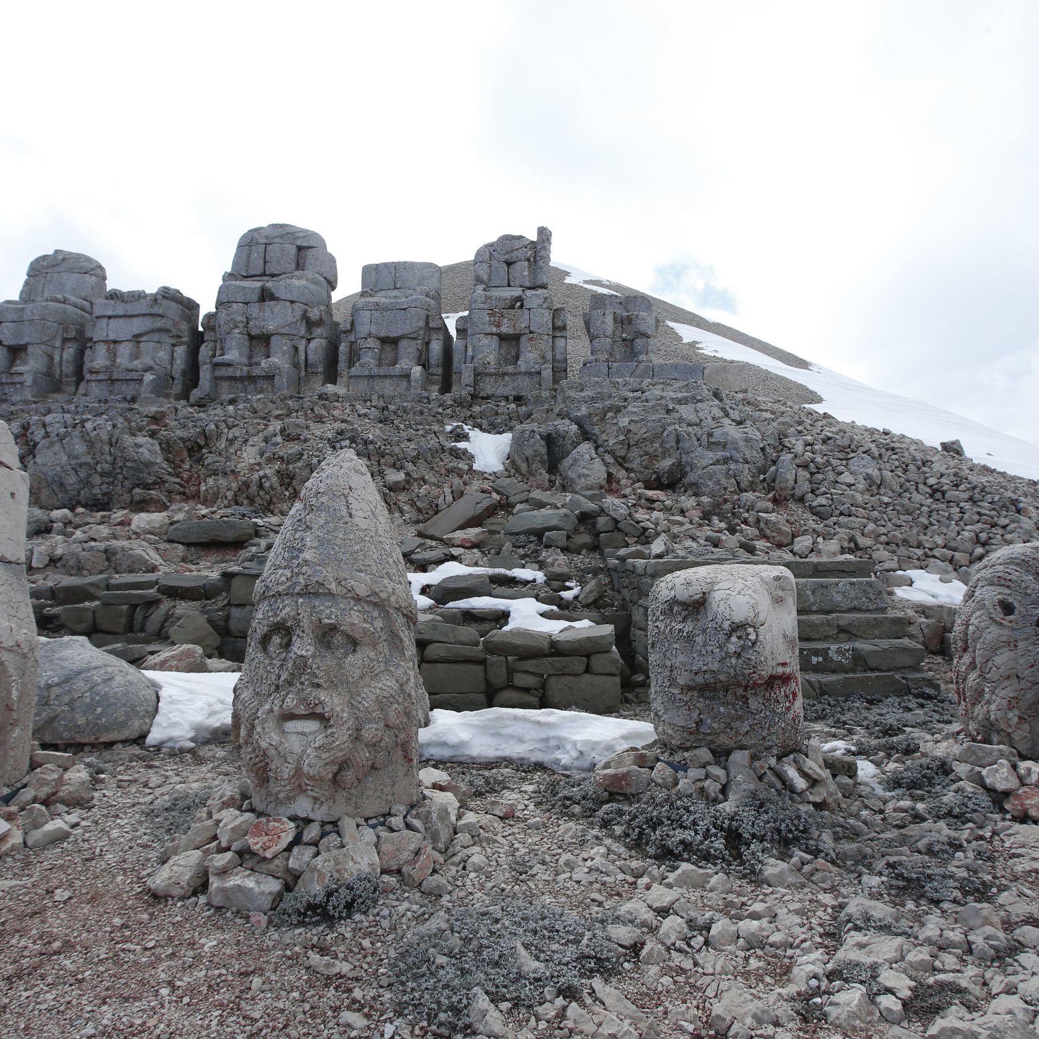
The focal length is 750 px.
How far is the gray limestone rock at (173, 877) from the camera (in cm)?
305.7
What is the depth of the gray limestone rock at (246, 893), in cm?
292.6
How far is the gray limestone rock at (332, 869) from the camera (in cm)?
301.4
